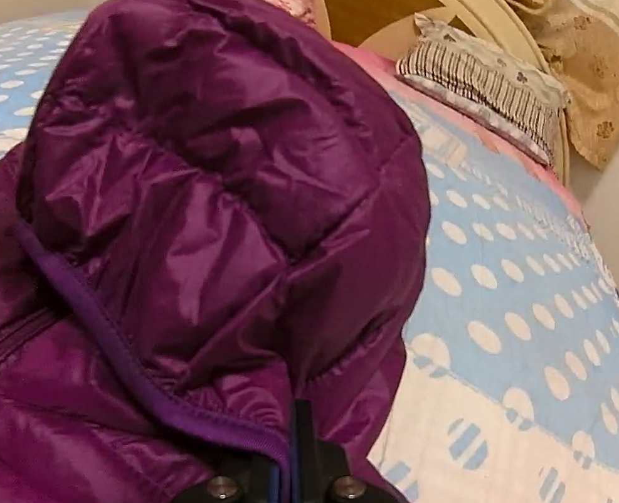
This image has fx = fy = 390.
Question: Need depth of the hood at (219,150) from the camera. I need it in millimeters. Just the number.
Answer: 106

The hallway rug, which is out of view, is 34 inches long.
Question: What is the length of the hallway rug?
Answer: 34 inches

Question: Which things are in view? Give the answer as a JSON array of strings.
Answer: ["purple hooded jacket", "bed", "polka-dot bed cover", "striped pillow", "headboard", "curtain", "gripper"]

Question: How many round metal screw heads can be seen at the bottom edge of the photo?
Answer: Two

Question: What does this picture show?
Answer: A gripper is at the hood of a shiny purple quilted jacket lying on a bed with a blue and white polka-dot cover.

